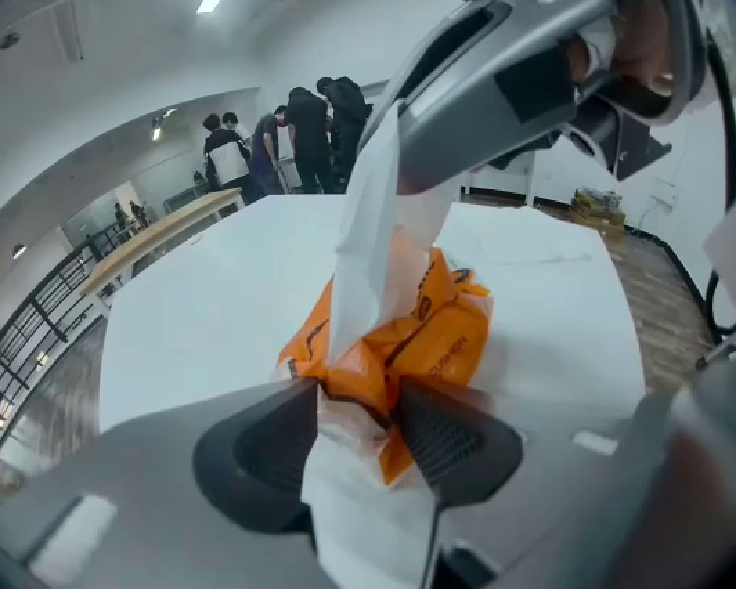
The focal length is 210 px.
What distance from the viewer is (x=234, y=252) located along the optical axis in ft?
1.154

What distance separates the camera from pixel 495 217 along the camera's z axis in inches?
10.98

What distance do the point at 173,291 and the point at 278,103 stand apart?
3.678 metres

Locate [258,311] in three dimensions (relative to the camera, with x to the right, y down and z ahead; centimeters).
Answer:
(-12.8, 2.2, 22.4)

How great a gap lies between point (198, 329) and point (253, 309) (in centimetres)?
8.2

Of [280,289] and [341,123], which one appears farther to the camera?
[341,123]

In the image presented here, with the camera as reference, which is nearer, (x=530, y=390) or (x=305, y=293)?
(x=530, y=390)

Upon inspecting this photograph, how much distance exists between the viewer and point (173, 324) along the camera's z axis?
0.226 m

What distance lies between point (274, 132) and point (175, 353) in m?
2.355

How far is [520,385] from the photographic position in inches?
4.99

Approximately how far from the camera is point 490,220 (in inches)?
10.90

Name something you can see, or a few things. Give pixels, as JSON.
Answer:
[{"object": "pack", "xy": [442, 336]}, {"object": "white tissue", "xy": [370, 217]}]

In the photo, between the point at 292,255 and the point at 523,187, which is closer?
the point at 292,255

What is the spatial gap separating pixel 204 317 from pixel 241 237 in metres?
0.242

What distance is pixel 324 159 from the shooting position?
174.3 cm

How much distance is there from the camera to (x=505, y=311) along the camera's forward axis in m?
0.172

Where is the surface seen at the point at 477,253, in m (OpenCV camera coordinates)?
(0.134, -0.048, 0.233)

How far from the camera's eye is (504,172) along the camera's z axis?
5.765 feet
